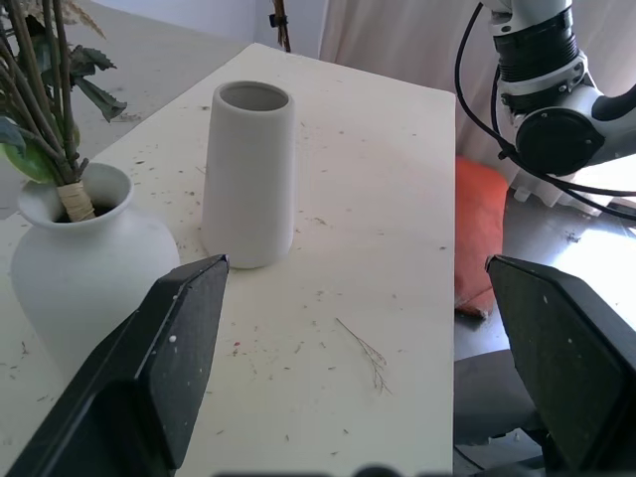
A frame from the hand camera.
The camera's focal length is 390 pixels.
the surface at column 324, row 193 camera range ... 42.9 cm
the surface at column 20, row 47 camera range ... 14.2 cm
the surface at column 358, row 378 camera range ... 27.7 cm
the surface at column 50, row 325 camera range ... 17.9 cm
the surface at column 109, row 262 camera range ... 17.4 cm
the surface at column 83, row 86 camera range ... 16.1 cm
